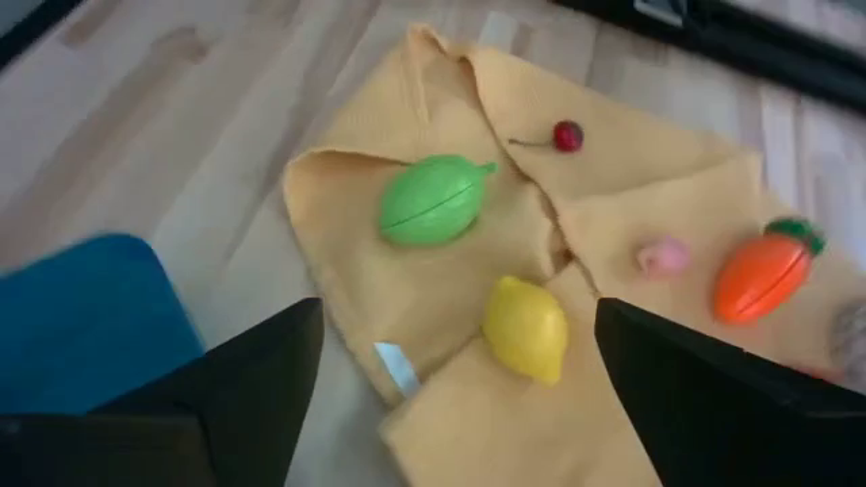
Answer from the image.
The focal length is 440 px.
(1) In the camera's view, which way, right or left, should the carrot be pushed to move it away from the gripper?
Solution: Right.
(2) Starting from the centre of the picture, which direction leads toward the cherry at (566, 135), right or left?
Solution: Right.
(3) Fill the blank with left or right so the sentence is incorrect for the camera view: 'The gripper is not to the ___ of the cherry at (566, 135).'
Solution: Left.
(4) If the image is rotated 180 degrees, which side of the carrot does the lemon end up on: left or right?
Solution: Right.
